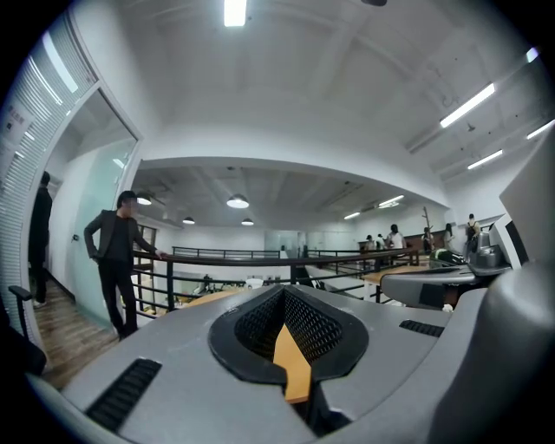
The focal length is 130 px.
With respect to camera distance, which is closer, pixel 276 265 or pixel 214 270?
pixel 276 265

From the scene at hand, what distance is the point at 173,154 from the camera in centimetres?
124.1

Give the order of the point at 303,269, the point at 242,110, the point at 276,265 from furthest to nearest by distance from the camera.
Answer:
the point at 303,269
the point at 242,110
the point at 276,265

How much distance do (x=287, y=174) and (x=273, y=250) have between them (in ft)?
11.600

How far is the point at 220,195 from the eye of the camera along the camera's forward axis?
5017mm

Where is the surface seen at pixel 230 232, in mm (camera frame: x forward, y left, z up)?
(5941, 2399, -511)

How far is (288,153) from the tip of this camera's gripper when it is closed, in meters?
1.686

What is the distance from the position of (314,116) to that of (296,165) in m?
1.165

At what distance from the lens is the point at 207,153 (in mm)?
1324

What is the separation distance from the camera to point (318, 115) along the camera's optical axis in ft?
6.072

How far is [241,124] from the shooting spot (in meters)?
1.534

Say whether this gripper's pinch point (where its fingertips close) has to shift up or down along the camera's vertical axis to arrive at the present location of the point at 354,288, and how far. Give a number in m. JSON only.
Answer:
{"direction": "down", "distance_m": 0.772}

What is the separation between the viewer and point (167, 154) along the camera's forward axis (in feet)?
4.017

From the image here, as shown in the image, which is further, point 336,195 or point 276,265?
point 336,195

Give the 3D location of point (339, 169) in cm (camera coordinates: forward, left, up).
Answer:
(162.3, -78.8, 71.2)

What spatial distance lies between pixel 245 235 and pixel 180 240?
323.7cm

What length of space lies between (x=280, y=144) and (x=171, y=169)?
12.390 feet

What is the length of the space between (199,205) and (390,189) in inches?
264.78

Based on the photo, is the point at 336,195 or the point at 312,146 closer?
the point at 312,146

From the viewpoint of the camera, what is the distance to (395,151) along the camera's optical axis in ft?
7.154

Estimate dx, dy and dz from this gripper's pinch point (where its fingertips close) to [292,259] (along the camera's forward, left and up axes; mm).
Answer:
(1225, -112, -341)

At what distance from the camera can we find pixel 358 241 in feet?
21.101

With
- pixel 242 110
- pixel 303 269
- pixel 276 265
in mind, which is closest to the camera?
pixel 276 265

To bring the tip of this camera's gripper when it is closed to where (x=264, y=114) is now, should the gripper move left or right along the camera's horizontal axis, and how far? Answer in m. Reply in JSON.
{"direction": "left", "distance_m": 0.267}

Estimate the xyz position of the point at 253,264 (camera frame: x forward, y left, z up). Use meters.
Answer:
(1.239, 0.270, -0.422)

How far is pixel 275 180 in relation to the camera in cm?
439.0

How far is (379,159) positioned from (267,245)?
5.341m
